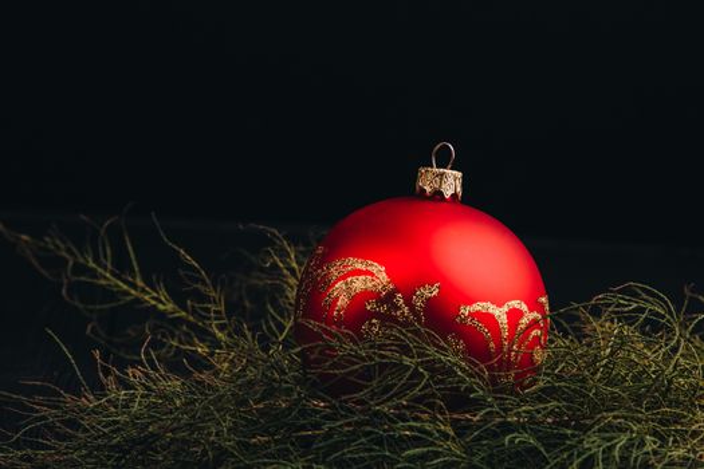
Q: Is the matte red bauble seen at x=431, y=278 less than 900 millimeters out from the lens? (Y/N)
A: Y
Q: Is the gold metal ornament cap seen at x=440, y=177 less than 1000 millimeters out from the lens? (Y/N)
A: Y
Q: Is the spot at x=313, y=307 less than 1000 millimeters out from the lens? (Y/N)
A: Y
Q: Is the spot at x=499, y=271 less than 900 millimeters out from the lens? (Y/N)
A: Y
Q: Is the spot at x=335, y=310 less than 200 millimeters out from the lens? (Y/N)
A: N
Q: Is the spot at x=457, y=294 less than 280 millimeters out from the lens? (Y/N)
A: N
